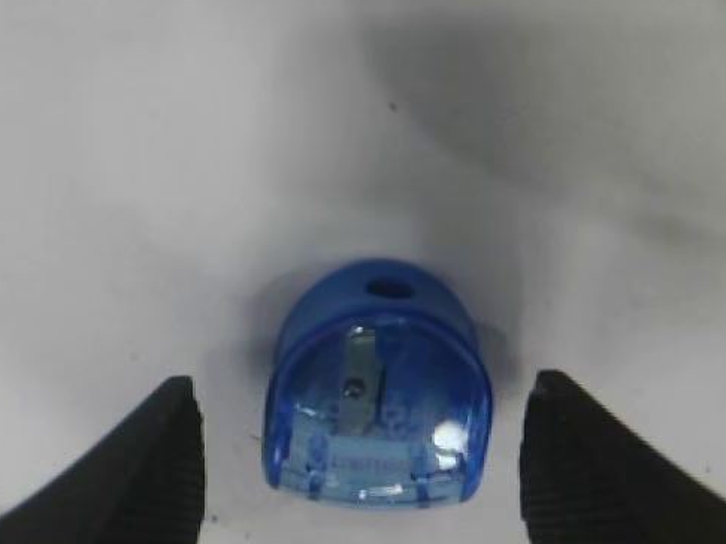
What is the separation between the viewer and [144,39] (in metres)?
0.110

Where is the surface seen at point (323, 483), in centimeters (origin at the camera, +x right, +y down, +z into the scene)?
(-0.7, 3.5, 12.5)

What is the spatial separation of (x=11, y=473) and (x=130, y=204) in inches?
2.39

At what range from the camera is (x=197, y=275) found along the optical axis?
12.5 centimetres

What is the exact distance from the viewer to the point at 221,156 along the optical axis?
0.383 feet

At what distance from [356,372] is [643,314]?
0.052 metres

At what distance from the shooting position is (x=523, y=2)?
108 mm

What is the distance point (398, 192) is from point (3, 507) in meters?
0.099

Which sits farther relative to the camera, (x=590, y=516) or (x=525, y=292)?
(x=525, y=292)

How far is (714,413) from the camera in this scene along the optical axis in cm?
13.7

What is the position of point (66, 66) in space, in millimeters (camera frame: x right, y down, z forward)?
(-45, -31, 111)

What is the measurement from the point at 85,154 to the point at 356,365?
5.4 cm

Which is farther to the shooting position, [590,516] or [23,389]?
[23,389]

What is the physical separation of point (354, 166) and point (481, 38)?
0.091 feet

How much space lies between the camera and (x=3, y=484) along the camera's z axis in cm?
14.3

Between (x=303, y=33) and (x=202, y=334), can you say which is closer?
(x=303, y=33)

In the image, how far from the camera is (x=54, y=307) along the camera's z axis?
5.02 inches

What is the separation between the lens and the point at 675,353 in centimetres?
13.2

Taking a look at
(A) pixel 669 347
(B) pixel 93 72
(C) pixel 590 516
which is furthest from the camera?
(A) pixel 669 347

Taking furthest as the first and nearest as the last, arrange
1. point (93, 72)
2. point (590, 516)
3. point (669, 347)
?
1. point (669, 347)
2. point (93, 72)
3. point (590, 516)

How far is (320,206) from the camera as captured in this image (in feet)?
0.395

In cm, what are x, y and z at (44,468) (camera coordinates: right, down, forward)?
(-6.0, 3.7, 14.1)
